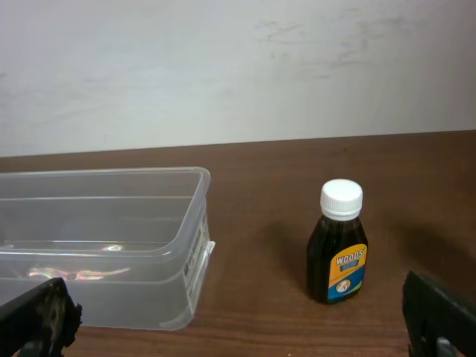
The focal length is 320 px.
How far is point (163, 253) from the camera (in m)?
0.235
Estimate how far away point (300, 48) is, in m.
0.538
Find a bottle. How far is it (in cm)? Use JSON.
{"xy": [337, 244], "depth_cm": 25.3}
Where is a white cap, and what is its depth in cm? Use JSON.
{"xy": [341, 192], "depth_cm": 24.3}
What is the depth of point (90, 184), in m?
0.362
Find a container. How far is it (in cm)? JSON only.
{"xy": [103, 228], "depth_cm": 39.0}
